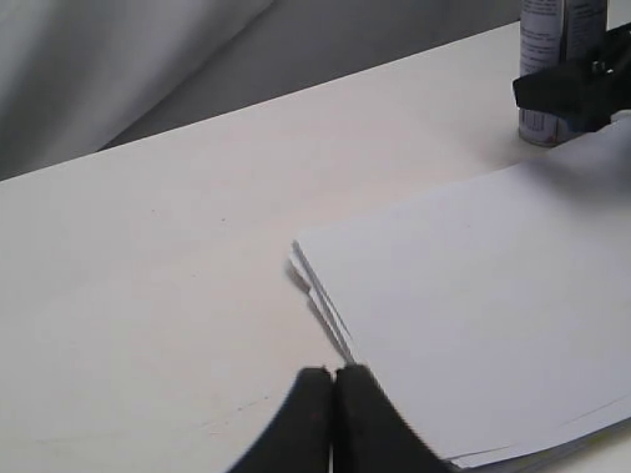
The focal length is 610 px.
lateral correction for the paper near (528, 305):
4.4 in to the right
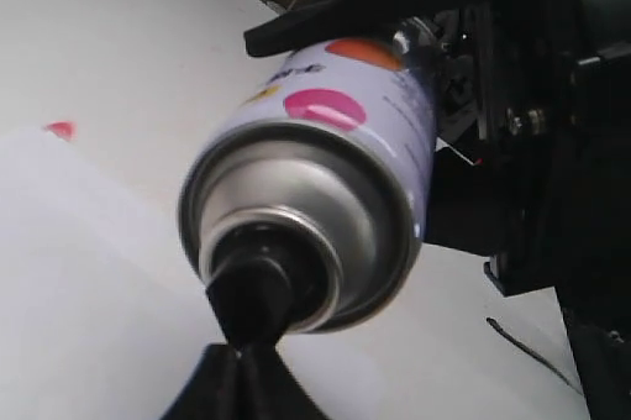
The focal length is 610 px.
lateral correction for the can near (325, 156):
0.8 in to the right
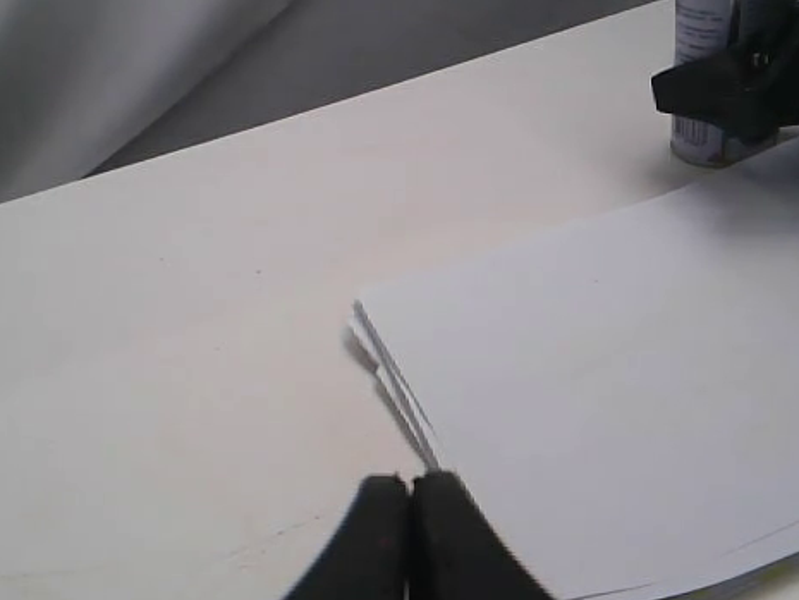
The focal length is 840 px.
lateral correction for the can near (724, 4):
6.5 in to the right
